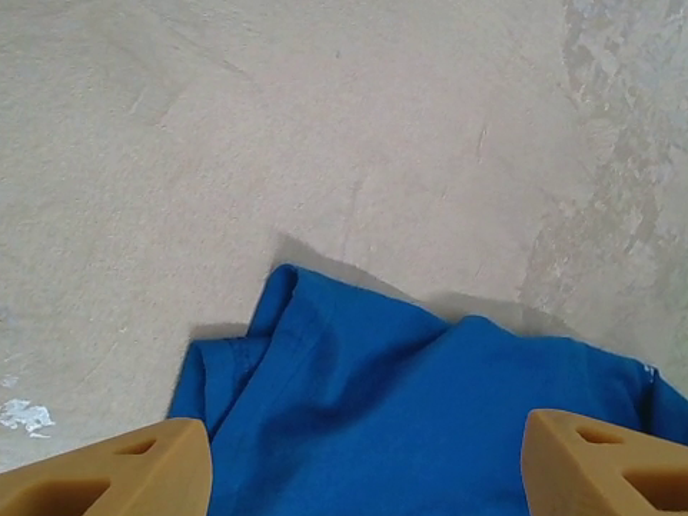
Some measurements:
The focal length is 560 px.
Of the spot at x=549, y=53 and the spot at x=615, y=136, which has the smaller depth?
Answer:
spot at x=549, y=53
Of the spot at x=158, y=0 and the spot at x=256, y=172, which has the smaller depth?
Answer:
spot at x=158, y=0
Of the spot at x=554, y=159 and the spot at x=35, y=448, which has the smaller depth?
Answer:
spot at x=35, y=448
